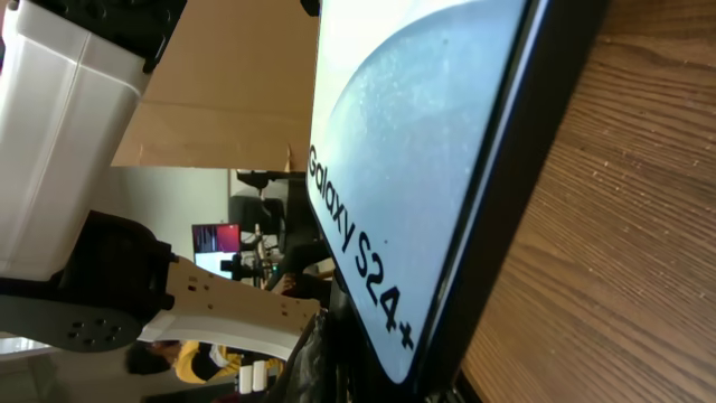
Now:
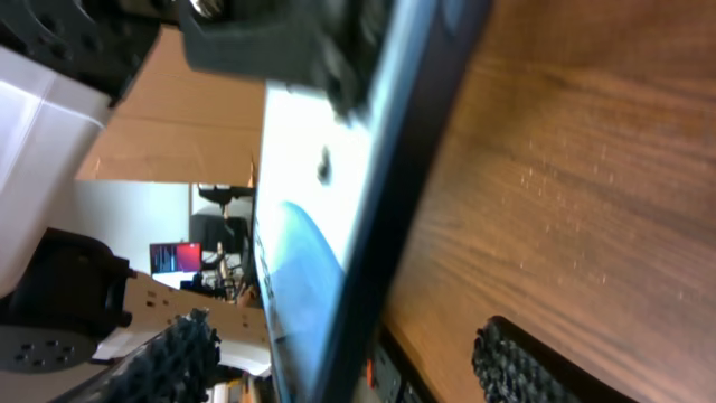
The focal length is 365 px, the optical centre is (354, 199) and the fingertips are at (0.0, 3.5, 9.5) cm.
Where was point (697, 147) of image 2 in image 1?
out of view
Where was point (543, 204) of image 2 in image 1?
[621, 200]
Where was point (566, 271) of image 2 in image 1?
[649, 280]
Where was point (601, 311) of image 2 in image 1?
[695, 331]
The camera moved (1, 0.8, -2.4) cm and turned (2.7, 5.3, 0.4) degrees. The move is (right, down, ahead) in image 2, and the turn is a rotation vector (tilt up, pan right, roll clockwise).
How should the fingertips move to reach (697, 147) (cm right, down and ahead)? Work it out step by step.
Match in image 1: out of view, so can't triangulate
Depth by eye ≈ 20.4 cm
Right of the camera ≈ 19.4 cm
Down from the camera ≈ -3.0 cm
Offset = (right, down, depth) - fingertips = (19.4, -3.0, 20.4) - (0.0, 3.5, 9.5) = (19.4, -6.5, 10.9) cm
If I closed now, would that point be between the fingertips? no
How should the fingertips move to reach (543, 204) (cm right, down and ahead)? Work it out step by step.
Match in image 1: (621, 200)
Lens distortion: small
Corrected for the turn = (621, 200) rotated by (-2.7, -5.3, -0.4) degrees = (573, 215)
Parallax in x = 573 - 543 = 30 px
Pixels from centre = 573 - 354 = 219 px
Depth = (focal length × move right - pixels from centre × move ahead) / parallax = (365 × 1 - 219 × (-2.4)) / 30 = (365 - (-525.6)) / 30 = 890.6 / 30 = 29.7 cm
Right of the camera = (x - centre x) × depth / focal length = (543 - 354) × 29.7 / 365 = 15.4 cm
Down from the camera = (y - centre y) × depth / focal length = (204 - 199) × 29.7 / 365 = 0.4 cm
Offset = (right, down, depth) - fingertips = (15.4, 0.4, 29.7) - (0.0, 3.5, 9.5) = (15.4, -3.1, 20.2) cm
If I closed now, would that point be between the fingertips? no
